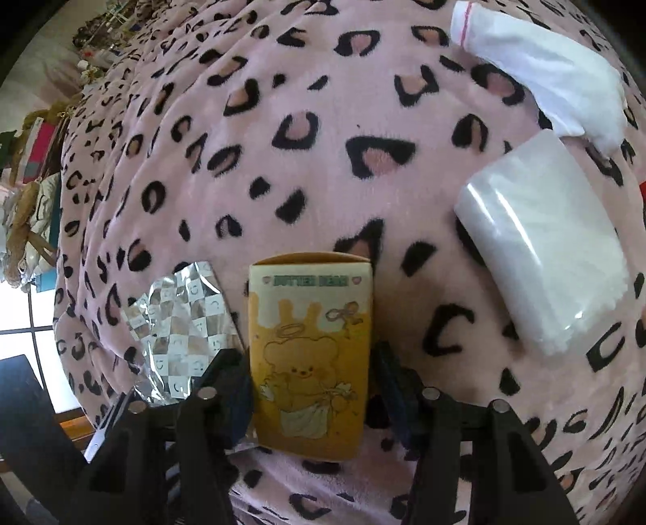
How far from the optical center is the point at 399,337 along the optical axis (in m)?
0.10

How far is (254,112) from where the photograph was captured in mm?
133

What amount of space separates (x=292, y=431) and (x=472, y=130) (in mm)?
159

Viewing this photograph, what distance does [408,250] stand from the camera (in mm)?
105

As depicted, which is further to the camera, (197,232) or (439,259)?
(197,232)

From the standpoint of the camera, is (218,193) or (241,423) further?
(218,193)

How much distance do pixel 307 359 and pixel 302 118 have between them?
0.13 meters

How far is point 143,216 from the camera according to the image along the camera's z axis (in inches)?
6.36

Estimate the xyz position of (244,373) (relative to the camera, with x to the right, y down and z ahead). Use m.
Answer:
(-0.029, 0.038, 0.091)

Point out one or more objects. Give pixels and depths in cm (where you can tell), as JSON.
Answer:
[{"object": "clear packet", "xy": [541, 242]}, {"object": "orange Butter Bear box", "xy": [309, 355], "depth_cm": 8.5}]

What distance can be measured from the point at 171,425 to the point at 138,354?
0.15 metres

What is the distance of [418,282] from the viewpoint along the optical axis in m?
0.10

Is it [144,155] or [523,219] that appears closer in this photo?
[523,219]

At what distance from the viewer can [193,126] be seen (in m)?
0.15

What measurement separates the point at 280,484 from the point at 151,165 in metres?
0.27

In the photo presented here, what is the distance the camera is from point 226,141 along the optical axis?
0.14m

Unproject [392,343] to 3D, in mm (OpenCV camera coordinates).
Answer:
(34, 30, 107)

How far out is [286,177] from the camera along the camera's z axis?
123 mm
